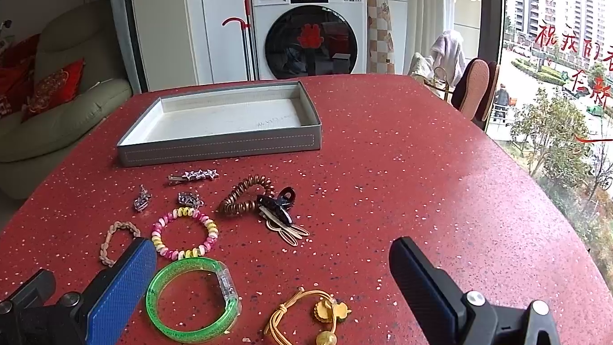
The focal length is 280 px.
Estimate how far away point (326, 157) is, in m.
0.355
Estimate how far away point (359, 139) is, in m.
0.389
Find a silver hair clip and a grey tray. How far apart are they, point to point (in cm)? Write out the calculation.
Silver hair clip: pixel (192, 175), depth ~ 32.7 cm
Grey tray: pixel (260, 119), depth ~ 45.9 cm
Offset in the image plane ~ 11.7 cm
Depth offset = 45.9 - 32.7 = 13.2 cm
Straight-line distance = sqrt(offset in the image plane**2 + depth offset**2) = sqrt(11.7**2 + 13.2**2) = 17.6 cm
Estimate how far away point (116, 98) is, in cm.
108.1
